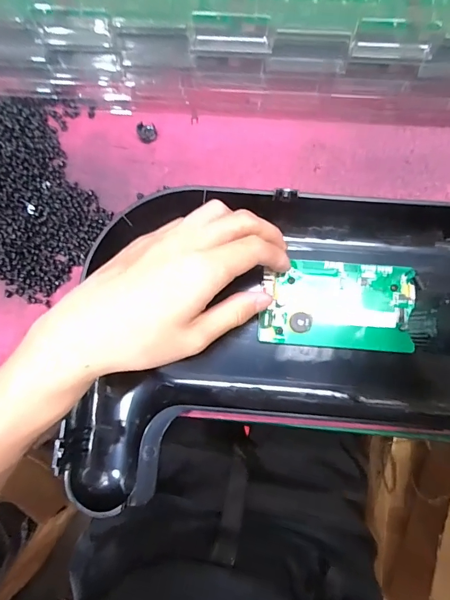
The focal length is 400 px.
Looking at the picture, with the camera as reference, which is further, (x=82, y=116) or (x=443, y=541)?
(x=443, y=541)

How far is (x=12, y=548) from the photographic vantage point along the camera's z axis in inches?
34.48

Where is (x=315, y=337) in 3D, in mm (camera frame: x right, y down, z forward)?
(63, 26, 275)

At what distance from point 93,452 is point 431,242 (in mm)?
276

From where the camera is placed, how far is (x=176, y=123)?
0.307 meters

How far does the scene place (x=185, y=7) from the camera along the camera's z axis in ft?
0.858

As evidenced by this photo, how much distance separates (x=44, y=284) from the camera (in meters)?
0.289

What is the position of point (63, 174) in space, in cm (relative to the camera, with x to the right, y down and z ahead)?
(-12.3, -9.5, 30.2)

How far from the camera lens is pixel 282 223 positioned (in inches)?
12.84

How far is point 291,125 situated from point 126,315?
0.652 ft

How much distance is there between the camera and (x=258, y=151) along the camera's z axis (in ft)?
1.005

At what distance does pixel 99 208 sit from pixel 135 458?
0.181 m

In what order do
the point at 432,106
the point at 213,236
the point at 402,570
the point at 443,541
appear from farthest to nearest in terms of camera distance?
the point at 402,570, the point at 443,541, the point at 432,106, the point at 213,236

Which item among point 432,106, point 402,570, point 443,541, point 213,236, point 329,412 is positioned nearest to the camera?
point 213,236

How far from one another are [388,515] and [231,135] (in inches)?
29.65

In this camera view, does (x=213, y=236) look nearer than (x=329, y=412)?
Yes

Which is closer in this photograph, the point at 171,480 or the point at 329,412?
the point at 329,412

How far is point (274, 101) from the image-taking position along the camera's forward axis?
0.303 metres

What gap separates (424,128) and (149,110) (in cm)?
21.3

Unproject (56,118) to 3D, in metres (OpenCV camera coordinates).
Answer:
(-0.131, -0.141, 0.309)

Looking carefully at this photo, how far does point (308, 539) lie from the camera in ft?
1.390

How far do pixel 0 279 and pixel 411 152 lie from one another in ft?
1.057

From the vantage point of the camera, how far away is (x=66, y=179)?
30.1 centimetres
